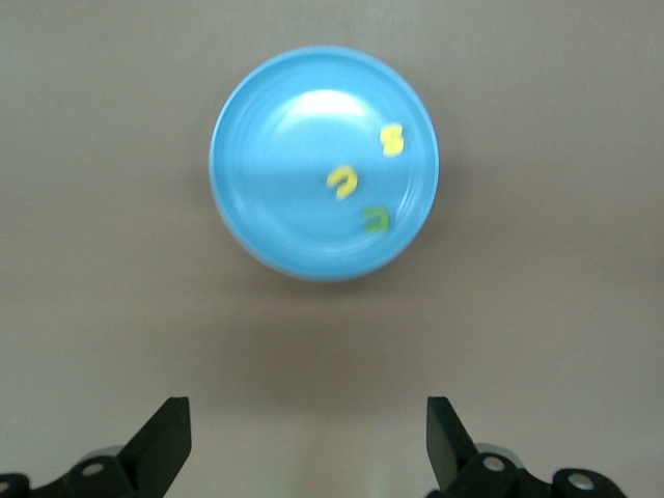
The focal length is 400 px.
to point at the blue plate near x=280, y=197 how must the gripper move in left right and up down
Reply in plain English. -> 40 mm to the left and 95 mm up in the end effector's frame.
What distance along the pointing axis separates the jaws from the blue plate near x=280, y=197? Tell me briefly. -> About 217 mm.
